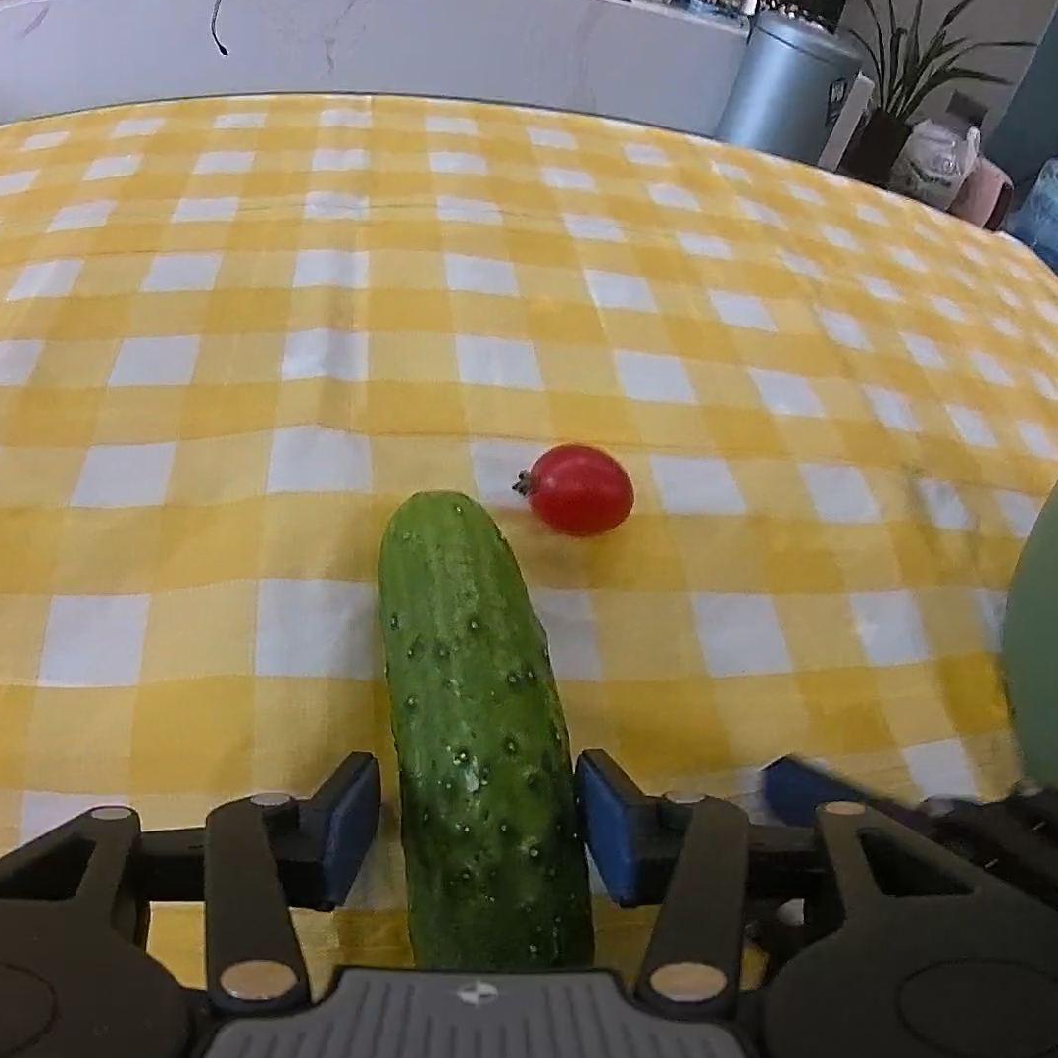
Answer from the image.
the small red fruit at pixel <579, 489> broader than 6 centimetres
Write 1 for yes and 0 for no.

0

Camera-wise, the cucumber at pixel <491, 839> or the small red fruit at pixel <579, 489>, which is closer?

I'd say the cucumber.

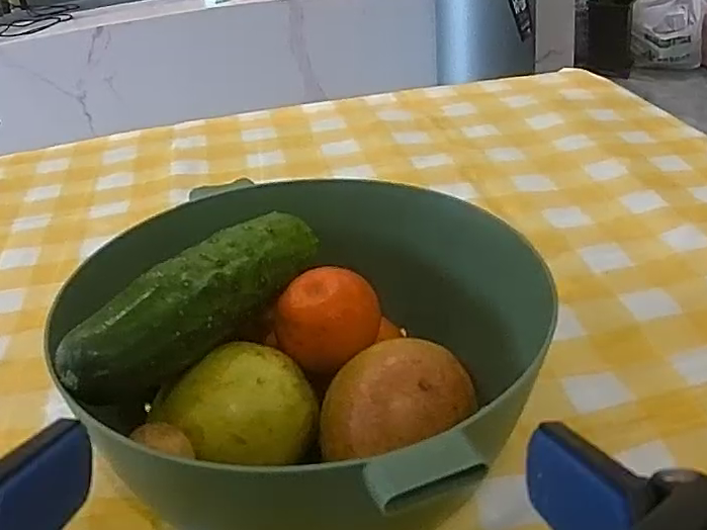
the cucumber at pixel <189, 301> broader than 7.5 centimetres
Write 1 for yes and 0 for no.

0

Camera-wise, the cucumber at pixel <189, 301> or the green bowl at pixel <459, 278>, which is closer?

I'd say the cucumber.

